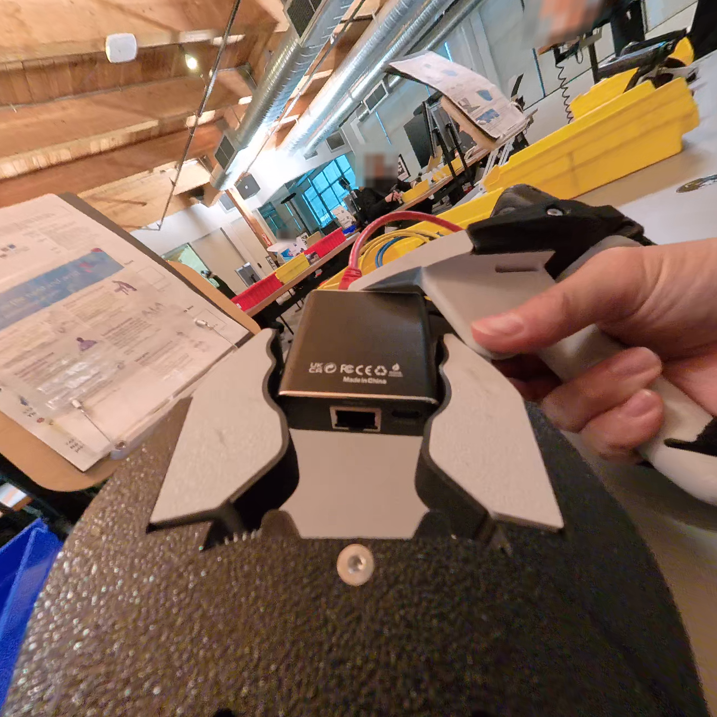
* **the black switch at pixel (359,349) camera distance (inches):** 4.2
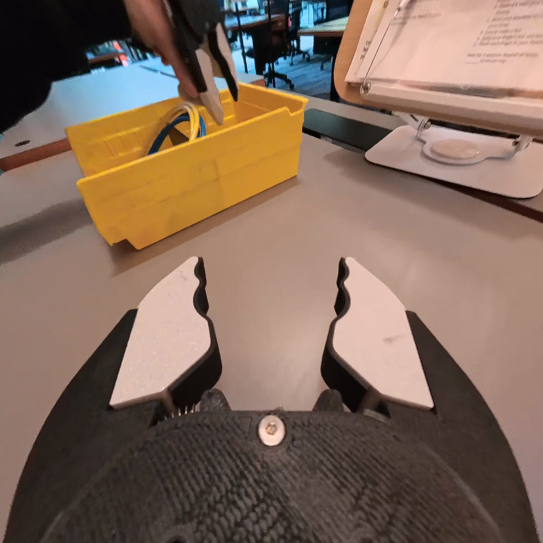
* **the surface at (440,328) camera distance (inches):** 7.5
